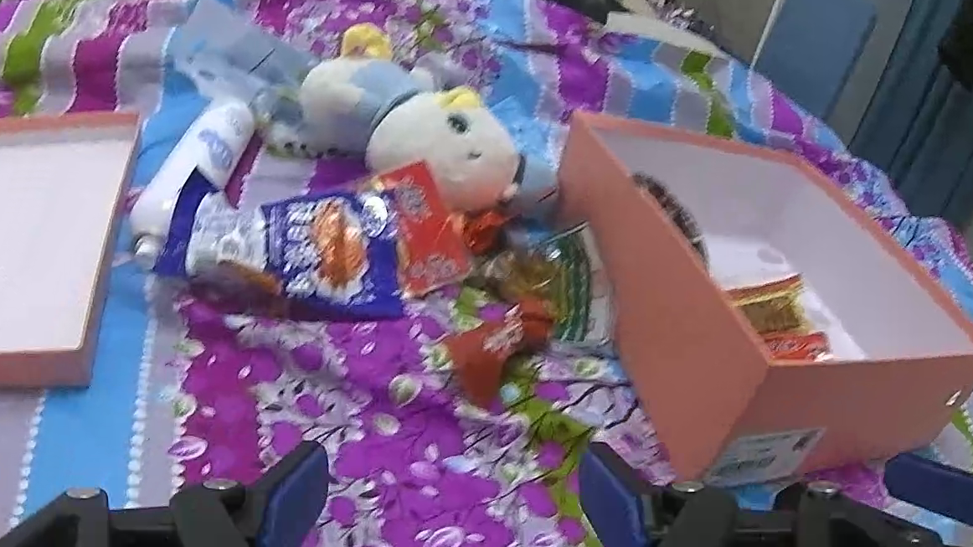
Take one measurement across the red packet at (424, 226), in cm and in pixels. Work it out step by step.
Real size ~ 5.4 cm
Edge pixels: (397, 234), (463, 217)
Size in pixels = sqrt((463 - 397)**2 + (234 - 217)**2) = 68 px
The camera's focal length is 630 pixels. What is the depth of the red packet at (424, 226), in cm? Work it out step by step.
Depth = focal length * real size / size in pixels = 630 * 5.4 / 68 = 50.0 cm
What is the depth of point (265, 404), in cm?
36.8
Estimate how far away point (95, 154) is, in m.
0.537
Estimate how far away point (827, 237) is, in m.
0.600
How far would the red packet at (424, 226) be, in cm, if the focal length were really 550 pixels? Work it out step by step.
Depth = focal length * real size / size in pixels = 550 * 5.4 / 68 = 43.7 cm
